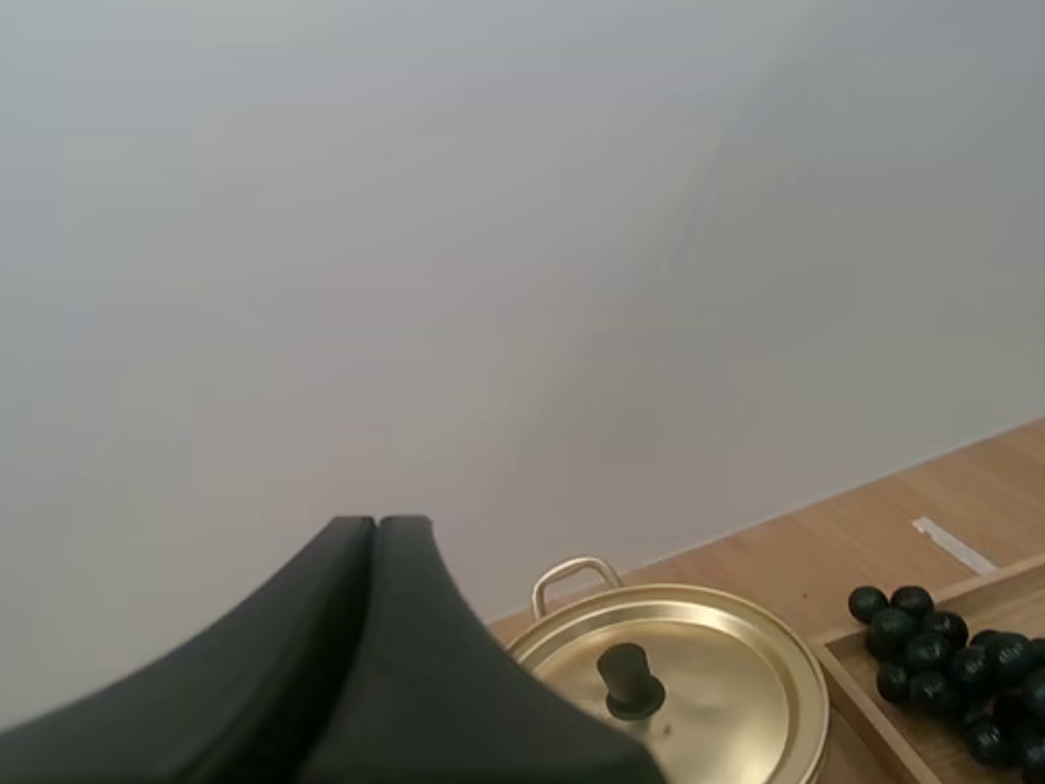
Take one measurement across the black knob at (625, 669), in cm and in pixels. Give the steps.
Actual size ≈ 3.3 cm
Edge pixels: (617, 644), (642, 716)
Apparent size = sqrt((642 - 617)^2 + (716 - 644)^2) = 76 px
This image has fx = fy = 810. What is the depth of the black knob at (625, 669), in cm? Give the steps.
Depth = focal length * actual size / apparent size = 810 * 3.3 / 76 = 35.2 cm
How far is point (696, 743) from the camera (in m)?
0.34
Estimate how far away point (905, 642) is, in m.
0.40
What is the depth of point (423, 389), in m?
0.53
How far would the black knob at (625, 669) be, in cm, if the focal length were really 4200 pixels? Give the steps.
Depth = focal length * actual size / apparent size = 4200 * 3.3 / 76 = 182.4 cm
